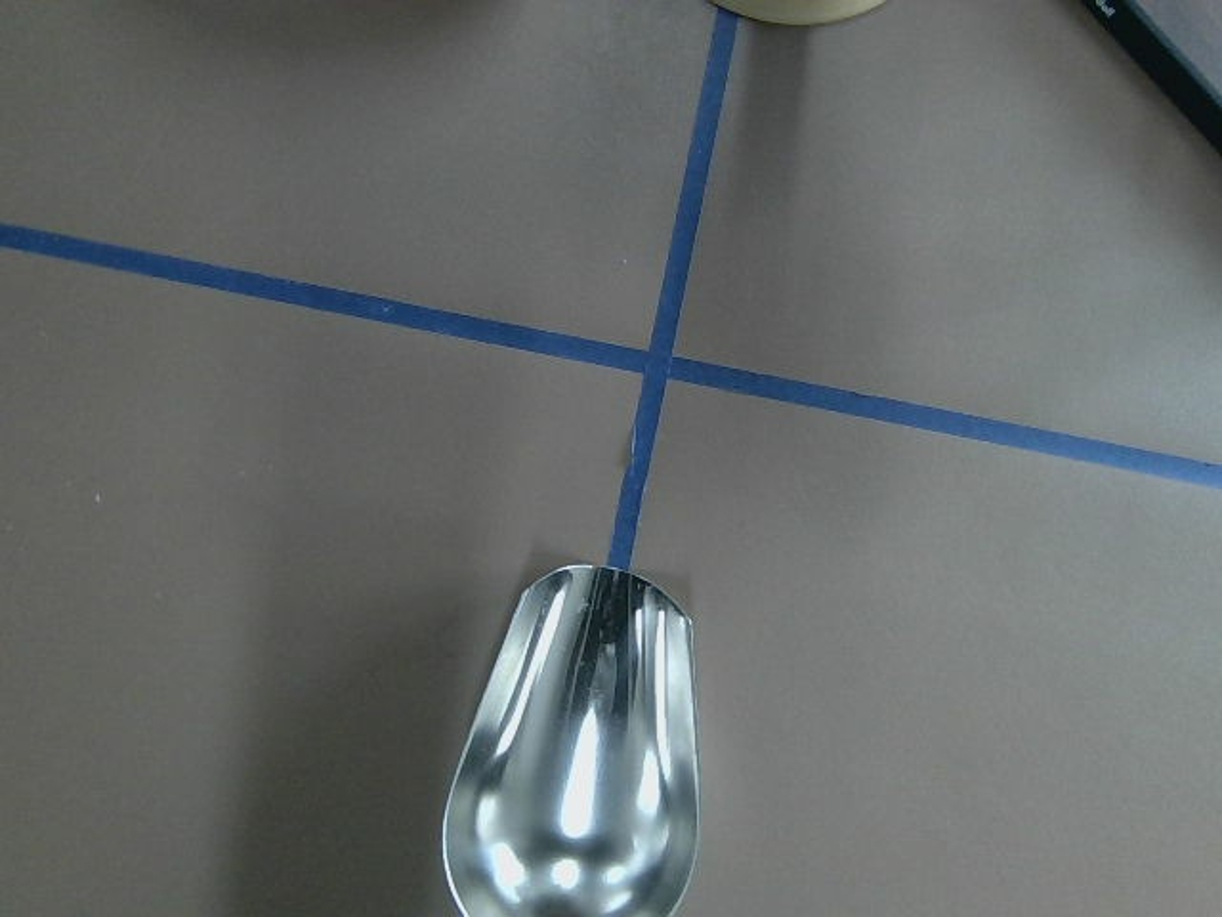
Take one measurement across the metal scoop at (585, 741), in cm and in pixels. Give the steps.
Real size ≈ 9.1 cm
Edges: (468, 741), (695, 741)
Size in the image = 695 − 468 = 227 px
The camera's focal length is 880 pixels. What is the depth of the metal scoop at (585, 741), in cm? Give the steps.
Distance = focal length × real size ÷ size in the image = 880 × 9.1 ÷ 227 = 35.3 cm
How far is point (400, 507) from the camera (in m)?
0.37
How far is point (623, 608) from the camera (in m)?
0.36
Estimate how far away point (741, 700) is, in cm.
37.7
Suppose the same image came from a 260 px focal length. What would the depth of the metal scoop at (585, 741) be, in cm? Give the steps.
Distance = focal length × real size ÷ size in the image = 260 × 9.1 ÷ 227 = 10.4 cm
